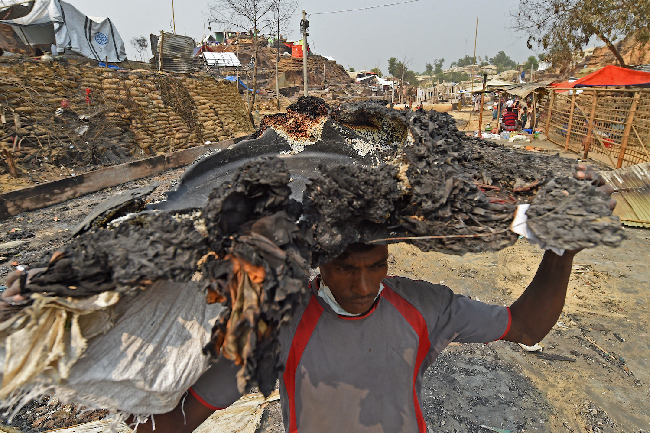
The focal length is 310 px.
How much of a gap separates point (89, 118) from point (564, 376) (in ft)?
38.8

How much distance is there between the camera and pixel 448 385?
2.72 m

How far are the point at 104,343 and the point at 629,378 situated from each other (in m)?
3.80

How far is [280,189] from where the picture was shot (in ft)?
2.41

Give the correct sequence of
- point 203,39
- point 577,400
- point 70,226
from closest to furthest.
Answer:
point 577,400 < point 70,226 < point 203,39

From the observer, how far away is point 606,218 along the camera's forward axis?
0.69 m

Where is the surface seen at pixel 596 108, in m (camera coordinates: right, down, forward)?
(7.06, -2.81, 8.05)

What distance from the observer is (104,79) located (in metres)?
9.69

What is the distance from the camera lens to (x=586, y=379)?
266 cm

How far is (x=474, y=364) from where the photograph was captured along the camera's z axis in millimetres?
2910

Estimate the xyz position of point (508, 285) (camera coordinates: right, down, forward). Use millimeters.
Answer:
(2328, 869, 3918)

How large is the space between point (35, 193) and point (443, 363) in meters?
7.85

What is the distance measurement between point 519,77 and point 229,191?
42.6m

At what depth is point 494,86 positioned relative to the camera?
1742 centimetres

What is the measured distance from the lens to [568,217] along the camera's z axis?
714 mm

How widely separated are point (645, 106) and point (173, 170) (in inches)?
458

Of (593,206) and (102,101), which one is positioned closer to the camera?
(593,206)

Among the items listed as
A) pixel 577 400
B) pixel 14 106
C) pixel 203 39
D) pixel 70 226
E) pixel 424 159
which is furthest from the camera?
pixel 203 39

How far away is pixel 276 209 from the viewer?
2.46 ft

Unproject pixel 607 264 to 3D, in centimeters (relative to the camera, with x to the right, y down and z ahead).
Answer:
(381, 65, 418)

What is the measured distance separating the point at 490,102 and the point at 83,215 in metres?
30.8

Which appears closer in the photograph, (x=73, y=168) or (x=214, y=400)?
(x=214, y=400)
